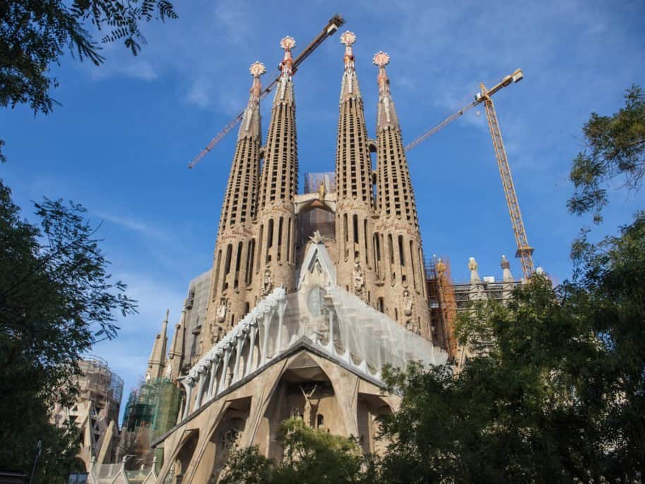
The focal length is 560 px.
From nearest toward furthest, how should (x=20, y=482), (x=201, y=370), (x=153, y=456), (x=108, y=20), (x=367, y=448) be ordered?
(x=108, y=20) → (x=20, y=482) → (x=367, y=448) → (x=201, y=370) → (x=153, y=456)

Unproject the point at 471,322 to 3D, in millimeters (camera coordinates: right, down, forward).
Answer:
(3118, 1677, 11715)

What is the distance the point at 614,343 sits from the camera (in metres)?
7.95

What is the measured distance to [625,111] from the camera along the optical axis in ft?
25.2

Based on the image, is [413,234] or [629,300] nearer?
[629,300]

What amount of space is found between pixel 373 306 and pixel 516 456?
2463 cm

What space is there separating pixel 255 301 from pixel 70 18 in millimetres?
28953

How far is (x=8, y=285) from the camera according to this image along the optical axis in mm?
9497

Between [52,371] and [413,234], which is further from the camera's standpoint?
[413,234]

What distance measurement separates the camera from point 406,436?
10.8 meters

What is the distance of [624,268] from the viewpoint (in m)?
7.92

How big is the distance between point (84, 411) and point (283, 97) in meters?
29.2

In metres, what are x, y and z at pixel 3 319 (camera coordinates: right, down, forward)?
(-5.19, 1.27, 9.01)

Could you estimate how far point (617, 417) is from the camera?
7.53 m

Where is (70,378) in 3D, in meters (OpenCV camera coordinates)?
(-5.36, 2.91, 11.79)

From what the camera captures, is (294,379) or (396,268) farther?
(396,268)

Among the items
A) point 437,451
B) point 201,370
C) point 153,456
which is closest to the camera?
point 437,451

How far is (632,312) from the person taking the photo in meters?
7.51

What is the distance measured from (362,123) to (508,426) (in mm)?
35853

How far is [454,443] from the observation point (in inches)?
381

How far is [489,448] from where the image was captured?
8983 millimetres

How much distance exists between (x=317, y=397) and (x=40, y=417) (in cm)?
1795

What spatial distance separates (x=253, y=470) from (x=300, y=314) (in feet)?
51.5
